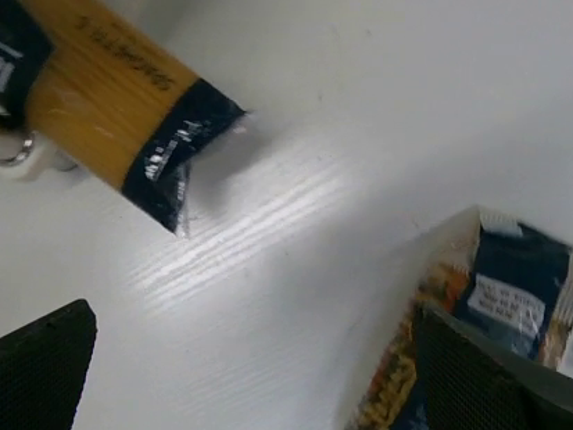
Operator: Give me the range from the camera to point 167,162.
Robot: approx. 10.7 in
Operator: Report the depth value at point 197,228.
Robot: approx. 14.2 in
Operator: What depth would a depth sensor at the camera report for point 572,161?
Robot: approx. 13.6 in
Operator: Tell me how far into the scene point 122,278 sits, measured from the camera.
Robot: approx. 14.3 in
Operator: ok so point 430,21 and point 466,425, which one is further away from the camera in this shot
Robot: point 430,21
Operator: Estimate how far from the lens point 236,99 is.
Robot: approx. 14.2 in
